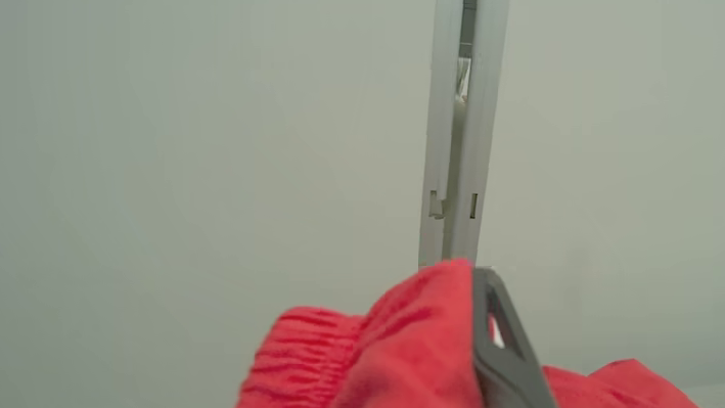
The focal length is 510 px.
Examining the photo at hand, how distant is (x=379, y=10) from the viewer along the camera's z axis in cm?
55.8

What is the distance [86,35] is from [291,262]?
12.16 inches

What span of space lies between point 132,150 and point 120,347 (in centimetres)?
23.7

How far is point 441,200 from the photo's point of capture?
0.623m

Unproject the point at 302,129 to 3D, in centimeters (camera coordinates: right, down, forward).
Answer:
(-6.5, -8.3, 58.7)

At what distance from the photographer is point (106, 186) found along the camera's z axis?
58.5cm

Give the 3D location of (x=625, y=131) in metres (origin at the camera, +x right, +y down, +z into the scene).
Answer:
(0.337, -0.096, 0.604)

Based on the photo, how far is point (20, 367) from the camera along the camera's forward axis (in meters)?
0.628

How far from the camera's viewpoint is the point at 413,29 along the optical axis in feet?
1.854

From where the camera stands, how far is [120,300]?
61.9 cm

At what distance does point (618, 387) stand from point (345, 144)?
1.308 ft

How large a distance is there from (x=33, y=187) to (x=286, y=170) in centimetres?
25.7

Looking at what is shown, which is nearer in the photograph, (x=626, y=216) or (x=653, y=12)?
(x=653, y=12)

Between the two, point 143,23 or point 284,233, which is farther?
point 284,233

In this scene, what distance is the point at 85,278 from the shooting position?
60.9cm

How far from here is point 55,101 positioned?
0.559 meters

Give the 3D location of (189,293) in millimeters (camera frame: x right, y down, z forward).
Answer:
(-200, 107, 625)

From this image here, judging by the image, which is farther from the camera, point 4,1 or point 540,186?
point 540,186

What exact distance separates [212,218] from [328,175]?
0.457 feet

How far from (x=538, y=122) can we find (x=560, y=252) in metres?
0.181

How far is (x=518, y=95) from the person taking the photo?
1.935 feet
